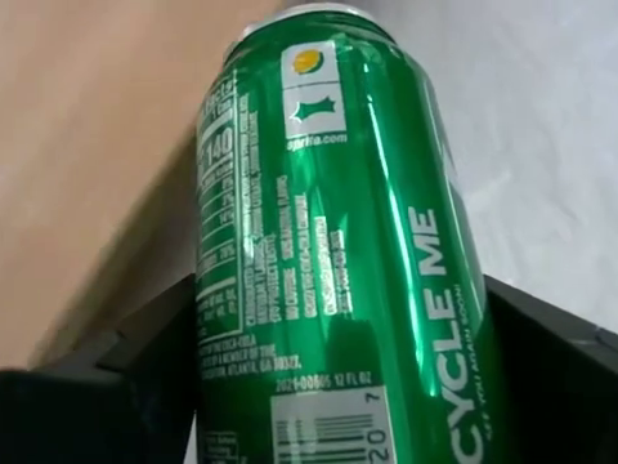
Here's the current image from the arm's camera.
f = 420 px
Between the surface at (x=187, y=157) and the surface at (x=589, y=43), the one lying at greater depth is the surface at (x=589, y=43).
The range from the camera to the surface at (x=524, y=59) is 0.161 m.
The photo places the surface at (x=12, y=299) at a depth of 0.115 m.
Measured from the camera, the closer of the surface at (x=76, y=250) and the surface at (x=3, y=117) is the surface at (x=76, y=250).
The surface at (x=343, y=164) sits 0.079 m from the camera.
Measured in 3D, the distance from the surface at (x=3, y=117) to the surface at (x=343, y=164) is 0.131 m.
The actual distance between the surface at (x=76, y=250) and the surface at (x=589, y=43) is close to 0.194 m.
